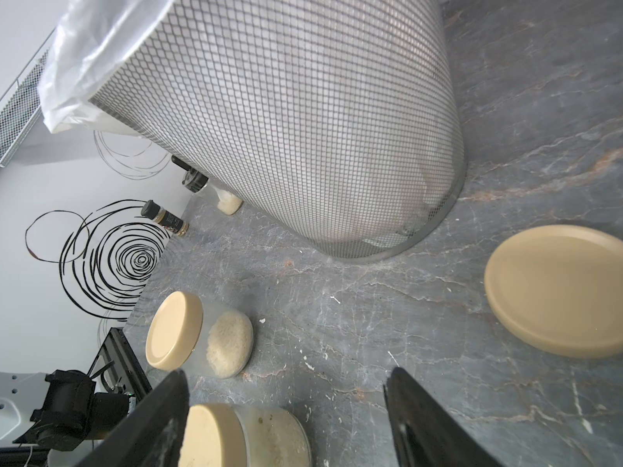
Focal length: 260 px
Work out whether the spot at (333,37) or the spot at (408,251) is the more distant one. Tell me briefly. The spot at (408,251) is the more distant one.
camera to the spot at (32,158) distance pls
Tell me briefly. That's 52.6 centimetres.
Nearer to camera: the spot at (474,436), or the spot at (382,29)? Tell me briefly. The spot at (382,29) is in front.
From the spot at (333,37), how far is the spot at (382,29)? Tell me briefly. Best guess: 3.2 centimetres.
